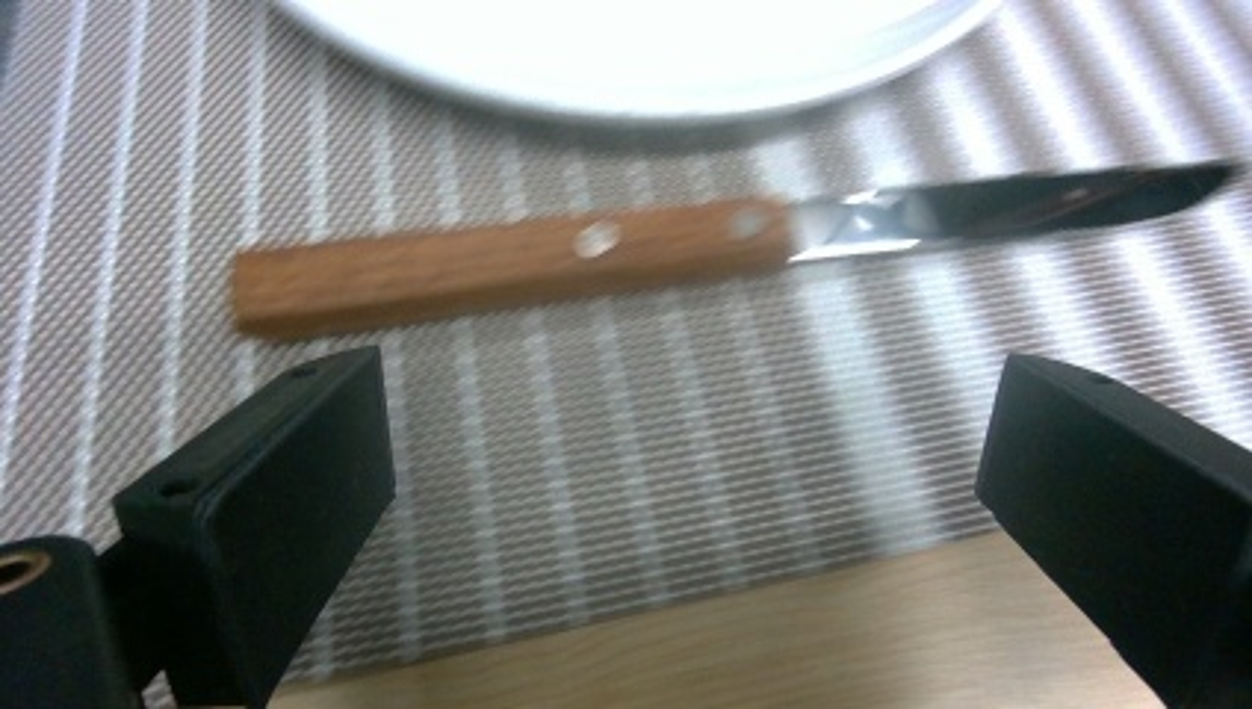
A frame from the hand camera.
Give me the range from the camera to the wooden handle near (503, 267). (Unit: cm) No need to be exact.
approximately 11 cm
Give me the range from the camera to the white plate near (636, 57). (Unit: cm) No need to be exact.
approximately 14 cm
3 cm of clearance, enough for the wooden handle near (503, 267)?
yep
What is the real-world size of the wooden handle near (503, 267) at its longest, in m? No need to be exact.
approximately 0.09 m
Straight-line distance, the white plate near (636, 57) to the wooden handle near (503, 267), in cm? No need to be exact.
approximately 6 cm
